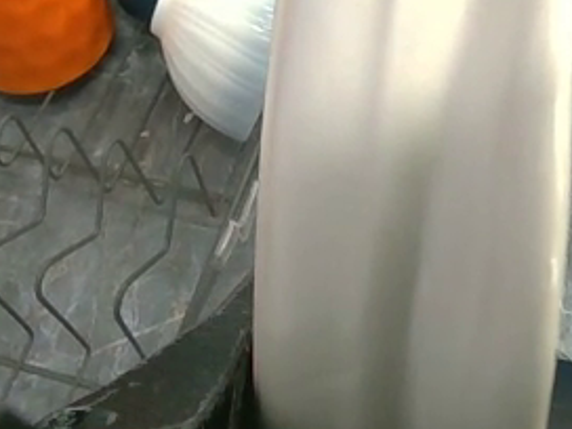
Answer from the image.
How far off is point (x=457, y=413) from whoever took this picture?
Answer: 7.7 centimeters
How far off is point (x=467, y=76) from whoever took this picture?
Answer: 7.2 centimeters
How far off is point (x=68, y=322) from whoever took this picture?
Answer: 43.6 centimeters
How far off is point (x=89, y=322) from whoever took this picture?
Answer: 43.5 centimeters
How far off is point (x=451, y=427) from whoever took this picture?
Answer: 7.8 centimeters
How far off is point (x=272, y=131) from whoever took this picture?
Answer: 8.2 centimeters
